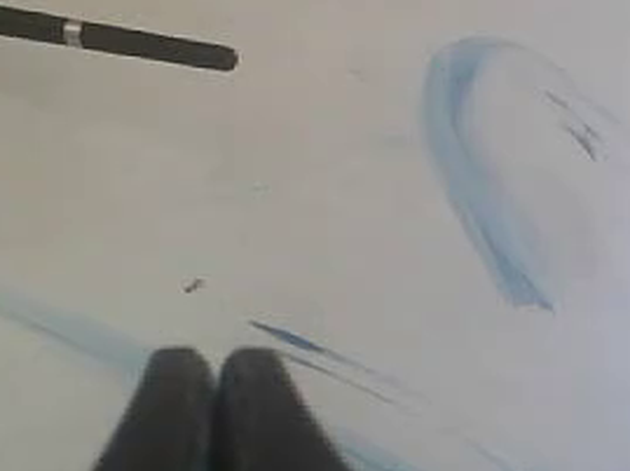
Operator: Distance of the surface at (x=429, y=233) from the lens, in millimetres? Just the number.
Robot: 389
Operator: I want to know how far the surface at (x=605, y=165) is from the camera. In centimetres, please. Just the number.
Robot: 43.3
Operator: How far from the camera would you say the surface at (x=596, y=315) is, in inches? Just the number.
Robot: 14.6
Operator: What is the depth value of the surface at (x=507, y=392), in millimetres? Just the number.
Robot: 342
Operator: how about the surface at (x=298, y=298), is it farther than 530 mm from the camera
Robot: No.
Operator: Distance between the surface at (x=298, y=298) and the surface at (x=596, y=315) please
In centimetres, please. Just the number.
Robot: 9.2
